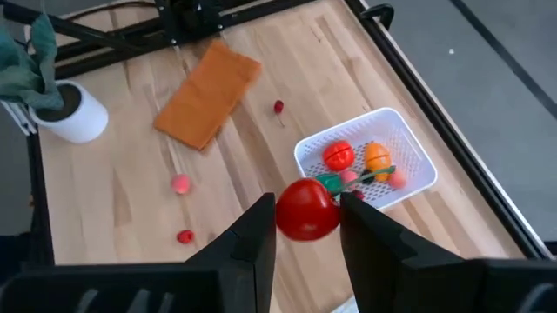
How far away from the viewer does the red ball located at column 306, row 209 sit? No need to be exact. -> Approximately 0.10 m.
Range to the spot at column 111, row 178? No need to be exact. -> Approximately 0.51 m.
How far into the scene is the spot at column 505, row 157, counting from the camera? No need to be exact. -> Approximately 1.50 m.
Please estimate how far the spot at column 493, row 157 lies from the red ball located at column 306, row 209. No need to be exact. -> Approximately 1.79 m.
